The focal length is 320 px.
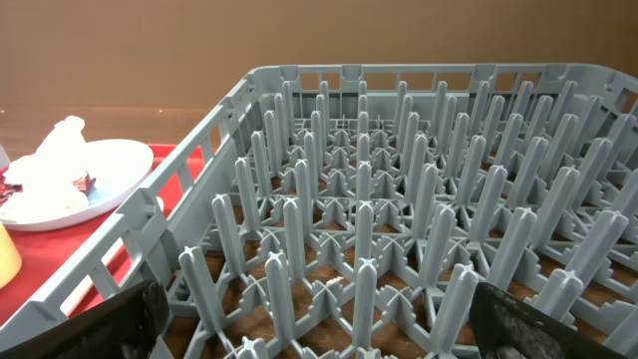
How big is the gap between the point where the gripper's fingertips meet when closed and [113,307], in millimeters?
51

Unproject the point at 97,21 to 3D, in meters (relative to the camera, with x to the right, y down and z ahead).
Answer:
(-0.400, -0.287, 0.585)

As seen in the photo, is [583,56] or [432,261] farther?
[583,56]

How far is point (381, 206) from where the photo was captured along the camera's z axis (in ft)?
1.052

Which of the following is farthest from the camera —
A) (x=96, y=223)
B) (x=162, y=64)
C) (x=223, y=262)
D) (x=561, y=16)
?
(x=162, y=64)

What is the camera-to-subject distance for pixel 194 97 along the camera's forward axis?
0.638 metres

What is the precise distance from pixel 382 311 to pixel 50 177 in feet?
1.255

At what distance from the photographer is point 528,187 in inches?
12.47

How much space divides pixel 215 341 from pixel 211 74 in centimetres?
50.9

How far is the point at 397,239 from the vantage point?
286mm

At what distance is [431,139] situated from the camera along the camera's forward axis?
0.456 meters

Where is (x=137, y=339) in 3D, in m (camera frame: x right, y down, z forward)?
(-0.046, 0.041, 0.082)

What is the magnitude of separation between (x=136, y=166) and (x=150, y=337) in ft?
1.314

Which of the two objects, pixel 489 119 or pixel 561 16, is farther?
pixel 561 16

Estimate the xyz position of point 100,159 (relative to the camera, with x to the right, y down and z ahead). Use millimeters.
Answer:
(-307, -27, 456)

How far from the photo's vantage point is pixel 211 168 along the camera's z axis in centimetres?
32.5

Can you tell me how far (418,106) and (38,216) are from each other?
502 millimetres

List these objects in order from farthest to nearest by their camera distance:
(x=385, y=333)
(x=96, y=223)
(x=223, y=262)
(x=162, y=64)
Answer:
1. (x=162, y=64)
2. (x=96, y=223)
3. (x=223, y=262)
4. (x=385, y=333)

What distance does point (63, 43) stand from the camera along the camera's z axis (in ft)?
2.020

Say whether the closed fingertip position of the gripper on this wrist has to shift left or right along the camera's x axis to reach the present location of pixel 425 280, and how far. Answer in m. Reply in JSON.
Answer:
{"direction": "right", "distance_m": 0.085}

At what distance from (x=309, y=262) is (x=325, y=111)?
0.227 meters

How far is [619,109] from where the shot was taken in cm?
40.1

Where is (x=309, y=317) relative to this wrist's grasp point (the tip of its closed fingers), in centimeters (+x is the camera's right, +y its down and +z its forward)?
(-0.4, 6.4, 13.5)

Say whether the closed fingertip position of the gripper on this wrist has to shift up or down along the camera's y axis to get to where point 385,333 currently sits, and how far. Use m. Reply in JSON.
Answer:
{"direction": "down", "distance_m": 0.076}

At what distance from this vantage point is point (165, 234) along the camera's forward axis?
0.252 metres

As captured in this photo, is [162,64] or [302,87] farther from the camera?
[162,64]

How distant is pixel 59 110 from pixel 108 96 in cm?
10.6
